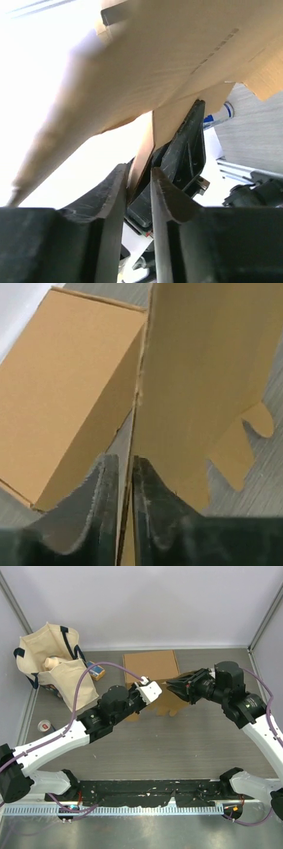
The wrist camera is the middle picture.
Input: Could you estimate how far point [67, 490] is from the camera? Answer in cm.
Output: ~44.0 cm
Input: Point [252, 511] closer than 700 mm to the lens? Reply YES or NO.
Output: YES
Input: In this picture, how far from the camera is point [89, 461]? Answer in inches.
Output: ~17.8 in
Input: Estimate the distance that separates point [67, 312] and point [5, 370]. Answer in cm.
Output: ~11.4 cm
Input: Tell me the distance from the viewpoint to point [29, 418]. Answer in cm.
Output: ~45.3 cm
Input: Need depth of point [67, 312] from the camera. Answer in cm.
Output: ~50.0 cm
